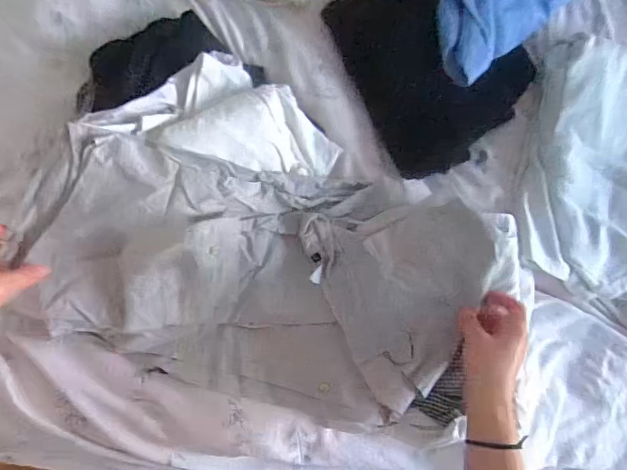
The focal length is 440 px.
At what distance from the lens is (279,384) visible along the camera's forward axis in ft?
1.690

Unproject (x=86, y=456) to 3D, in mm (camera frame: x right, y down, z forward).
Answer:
(-264, 258, 500)

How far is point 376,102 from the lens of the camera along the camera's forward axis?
561mm

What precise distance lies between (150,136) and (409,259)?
0.310 meters

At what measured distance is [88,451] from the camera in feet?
1.629

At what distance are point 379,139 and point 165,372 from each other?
382 mm

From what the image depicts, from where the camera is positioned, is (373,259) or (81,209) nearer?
(81,209)

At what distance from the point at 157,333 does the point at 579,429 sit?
549 mm

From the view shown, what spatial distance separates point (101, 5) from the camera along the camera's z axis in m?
0.505

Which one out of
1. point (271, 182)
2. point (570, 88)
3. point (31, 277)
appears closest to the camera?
point (31, 277)

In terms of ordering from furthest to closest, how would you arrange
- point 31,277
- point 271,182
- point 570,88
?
point 570,88 > point 271,182 > point 31,277

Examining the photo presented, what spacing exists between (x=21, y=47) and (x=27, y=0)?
4.8 cm

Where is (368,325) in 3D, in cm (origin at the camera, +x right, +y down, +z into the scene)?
(6.3, 10.5, 50.8)

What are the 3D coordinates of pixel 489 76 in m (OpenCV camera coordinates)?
(0.215, -0.194, 0.553)

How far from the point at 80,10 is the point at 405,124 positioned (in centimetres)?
39.5

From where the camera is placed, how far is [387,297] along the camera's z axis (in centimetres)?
50.8

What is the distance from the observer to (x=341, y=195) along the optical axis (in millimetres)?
538

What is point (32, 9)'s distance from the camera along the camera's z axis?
47.5cm

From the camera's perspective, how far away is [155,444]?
49.9cm

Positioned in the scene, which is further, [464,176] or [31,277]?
[464,176]

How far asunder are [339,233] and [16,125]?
15.09 inches

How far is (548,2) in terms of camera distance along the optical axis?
0.564 meters

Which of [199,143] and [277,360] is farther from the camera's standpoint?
[277,360]
